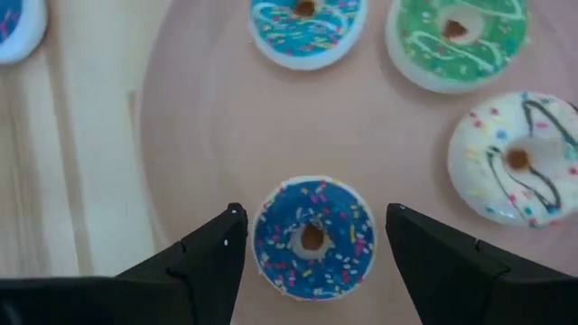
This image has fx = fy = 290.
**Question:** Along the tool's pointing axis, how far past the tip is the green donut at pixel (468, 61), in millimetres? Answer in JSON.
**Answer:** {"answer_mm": 16}

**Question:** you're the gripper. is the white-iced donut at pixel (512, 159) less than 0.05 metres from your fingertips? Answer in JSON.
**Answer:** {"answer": false}

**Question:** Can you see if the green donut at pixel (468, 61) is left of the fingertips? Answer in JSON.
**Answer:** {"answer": false}

